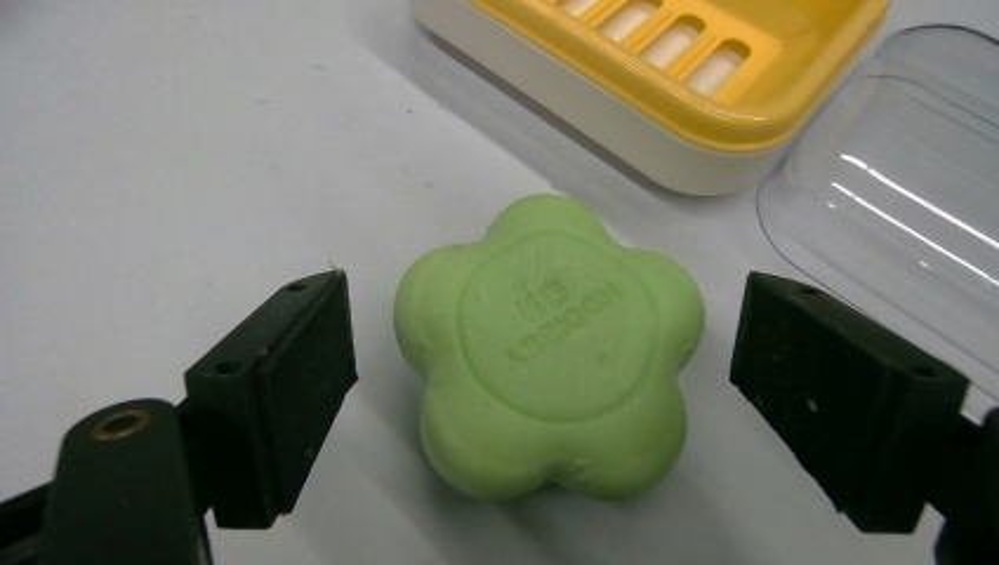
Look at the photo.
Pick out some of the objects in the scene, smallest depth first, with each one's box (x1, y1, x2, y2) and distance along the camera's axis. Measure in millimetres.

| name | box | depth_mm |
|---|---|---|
| green flower-shaped soap | [396, 195, 704, 499] | 95 |
| yellow soap dish | [415, 0, 888, 193] | 122 |
| clear plastic lid | [759, 26, 999, 414] | 155 |

